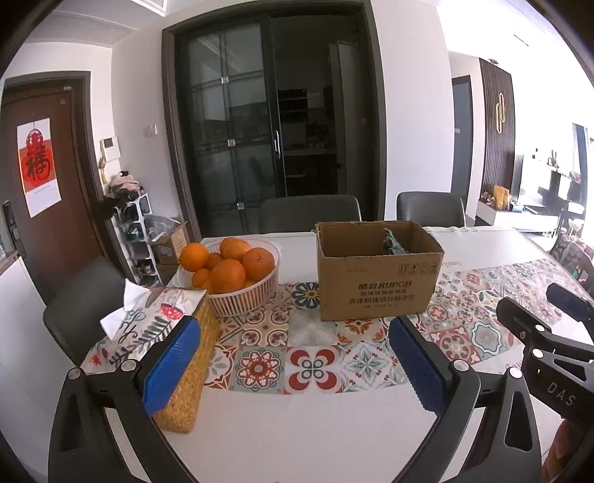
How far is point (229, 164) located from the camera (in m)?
1.567

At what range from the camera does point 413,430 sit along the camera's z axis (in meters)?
0.218

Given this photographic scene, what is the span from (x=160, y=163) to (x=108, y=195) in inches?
19.80

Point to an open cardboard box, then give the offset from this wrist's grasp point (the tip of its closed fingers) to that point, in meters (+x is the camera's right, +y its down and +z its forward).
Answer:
(375, 282), offset (0.141, 0.018, 0.248)

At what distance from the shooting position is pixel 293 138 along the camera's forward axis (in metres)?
1.628

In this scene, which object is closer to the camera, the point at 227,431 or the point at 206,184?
the point at 227,431

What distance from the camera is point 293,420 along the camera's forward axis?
0.266 m

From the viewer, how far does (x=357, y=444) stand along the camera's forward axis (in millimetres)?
220

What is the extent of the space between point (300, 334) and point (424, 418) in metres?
0.275

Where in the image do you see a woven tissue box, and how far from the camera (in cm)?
(193, 378), 28.9 cm

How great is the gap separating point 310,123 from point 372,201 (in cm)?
78.6

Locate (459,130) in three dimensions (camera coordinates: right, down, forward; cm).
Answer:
(216.9, -160.7, 208.3)

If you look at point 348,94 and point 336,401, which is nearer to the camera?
point 336,401

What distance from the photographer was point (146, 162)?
1.432 m

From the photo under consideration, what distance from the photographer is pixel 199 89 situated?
125.5 centimetres

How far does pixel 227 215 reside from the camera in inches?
69.58

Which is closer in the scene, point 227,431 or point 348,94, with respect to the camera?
point 227,431

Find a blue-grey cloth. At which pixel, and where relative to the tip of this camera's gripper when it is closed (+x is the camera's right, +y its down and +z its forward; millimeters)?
[394,242], offset (181, -54, 257)

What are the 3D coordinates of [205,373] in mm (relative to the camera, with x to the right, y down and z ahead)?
(-154, 209, 333)

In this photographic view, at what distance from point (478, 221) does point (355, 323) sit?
2917 mm
